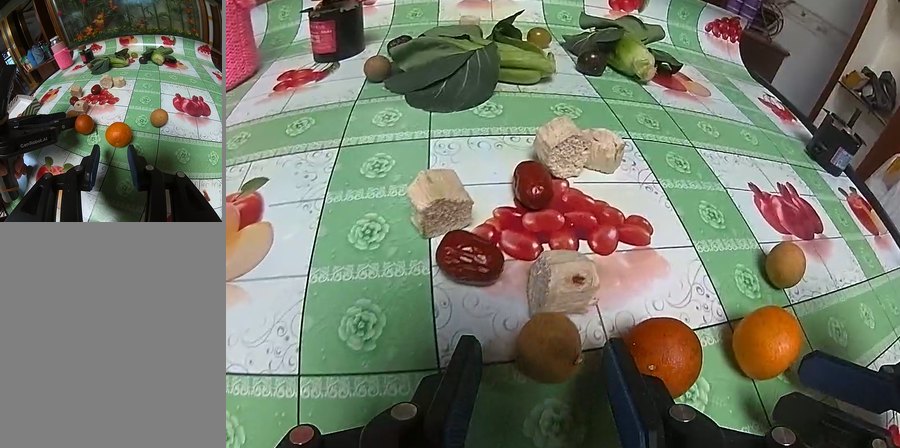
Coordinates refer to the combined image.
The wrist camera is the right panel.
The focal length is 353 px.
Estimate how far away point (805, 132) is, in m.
0.360
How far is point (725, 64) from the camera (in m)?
0.436
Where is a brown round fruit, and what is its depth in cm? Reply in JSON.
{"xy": [550, 348], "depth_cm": 11.4}
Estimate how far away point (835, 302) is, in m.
0.180
